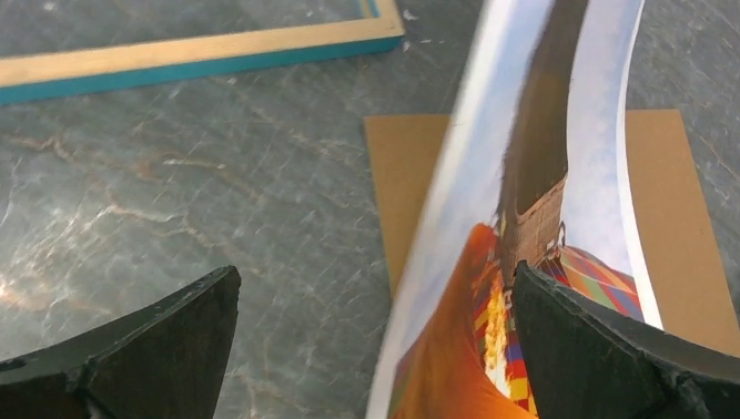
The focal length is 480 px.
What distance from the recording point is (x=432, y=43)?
0.359 meters

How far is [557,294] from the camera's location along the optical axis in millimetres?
113

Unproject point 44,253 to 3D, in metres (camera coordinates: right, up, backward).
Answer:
(-0.170, -0.023, -0.252)

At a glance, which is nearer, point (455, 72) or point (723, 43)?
point (455, 72)

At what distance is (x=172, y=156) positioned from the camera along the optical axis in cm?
28.2

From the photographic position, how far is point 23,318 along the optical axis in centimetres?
24.3

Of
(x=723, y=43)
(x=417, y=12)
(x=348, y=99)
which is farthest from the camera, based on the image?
(x=723, y=43)

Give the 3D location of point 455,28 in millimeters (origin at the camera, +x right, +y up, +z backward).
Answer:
(66, 139, -369)

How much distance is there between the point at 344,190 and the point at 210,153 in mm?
85

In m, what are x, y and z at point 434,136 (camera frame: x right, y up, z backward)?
(0.046, 0.051, -0.340)

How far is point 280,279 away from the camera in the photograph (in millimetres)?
288

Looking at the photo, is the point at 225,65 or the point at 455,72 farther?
the point at 455,72

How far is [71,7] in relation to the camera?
28.1 cm

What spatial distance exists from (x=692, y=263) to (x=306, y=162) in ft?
1.091

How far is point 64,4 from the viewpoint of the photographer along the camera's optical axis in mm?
280

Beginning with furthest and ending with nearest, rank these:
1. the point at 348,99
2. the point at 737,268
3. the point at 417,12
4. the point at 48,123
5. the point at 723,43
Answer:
the point at 723,43, the point at 737,268, the point at 417,12, the point at 348,99, the point at 48,123

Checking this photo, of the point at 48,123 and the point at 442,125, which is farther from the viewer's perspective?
the point at 442,125

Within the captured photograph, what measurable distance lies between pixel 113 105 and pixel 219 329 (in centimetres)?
20.4

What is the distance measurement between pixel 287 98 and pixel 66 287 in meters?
0.167

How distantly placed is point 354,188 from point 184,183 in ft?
0.339

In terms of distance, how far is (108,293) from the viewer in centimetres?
25.7

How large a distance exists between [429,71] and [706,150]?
0.285m

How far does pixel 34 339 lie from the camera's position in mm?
243
